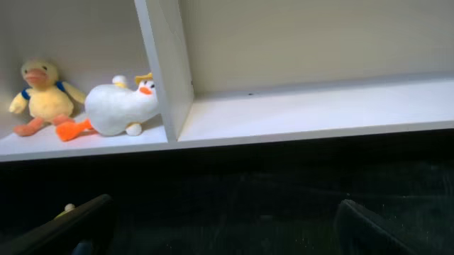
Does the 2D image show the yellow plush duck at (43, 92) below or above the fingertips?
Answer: above
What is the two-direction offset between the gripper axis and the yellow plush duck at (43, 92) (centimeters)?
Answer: 32.1 left; 5.8 down
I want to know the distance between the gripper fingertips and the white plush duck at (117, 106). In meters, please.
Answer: 0.284
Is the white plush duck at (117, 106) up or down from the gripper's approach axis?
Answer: down
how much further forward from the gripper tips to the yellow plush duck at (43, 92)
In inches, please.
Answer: 11.9
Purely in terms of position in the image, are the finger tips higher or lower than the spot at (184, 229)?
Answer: higher
